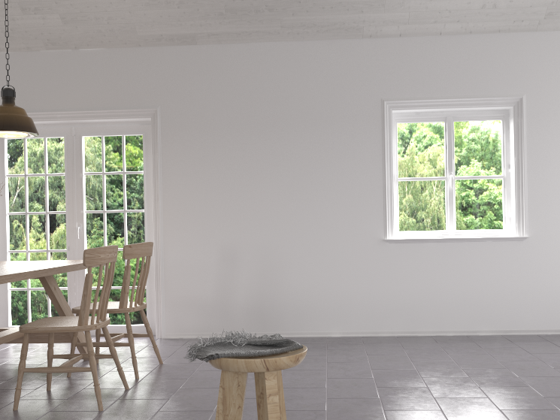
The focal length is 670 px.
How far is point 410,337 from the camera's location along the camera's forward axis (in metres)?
5.75

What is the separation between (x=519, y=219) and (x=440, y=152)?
914 millimetres

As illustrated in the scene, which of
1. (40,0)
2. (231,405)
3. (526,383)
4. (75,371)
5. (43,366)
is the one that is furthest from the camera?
(40,0)

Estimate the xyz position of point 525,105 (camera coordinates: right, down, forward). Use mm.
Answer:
(2136, -910, 5824)

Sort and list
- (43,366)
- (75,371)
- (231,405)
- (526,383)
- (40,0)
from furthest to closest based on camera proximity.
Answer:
1. (40,0)
2. (43,366)
3. (526,383)
4. (75,371)
5. (231,405)

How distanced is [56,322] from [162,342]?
1.99 m

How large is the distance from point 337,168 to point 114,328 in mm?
2562

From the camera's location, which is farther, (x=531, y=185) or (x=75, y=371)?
(x=531, y=185)

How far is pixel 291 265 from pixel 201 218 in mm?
917

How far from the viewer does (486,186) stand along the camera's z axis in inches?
238

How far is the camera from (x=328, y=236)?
5.92m

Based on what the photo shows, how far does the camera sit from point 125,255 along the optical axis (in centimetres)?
445

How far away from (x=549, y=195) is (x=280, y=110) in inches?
97.1

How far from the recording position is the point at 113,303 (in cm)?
486

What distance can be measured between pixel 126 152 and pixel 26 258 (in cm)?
139

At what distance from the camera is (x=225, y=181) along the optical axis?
600cm

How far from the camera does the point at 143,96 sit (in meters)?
6.07

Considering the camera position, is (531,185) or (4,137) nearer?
(4,137)

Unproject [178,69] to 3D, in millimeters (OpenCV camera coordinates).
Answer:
(-913, -1264, 6052)

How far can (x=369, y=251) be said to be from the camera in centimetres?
589

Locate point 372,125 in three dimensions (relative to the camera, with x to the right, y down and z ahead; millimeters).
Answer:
(818, -744, 5918)

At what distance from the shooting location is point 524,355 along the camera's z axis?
4.87 metres

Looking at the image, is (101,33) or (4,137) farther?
(101,33)
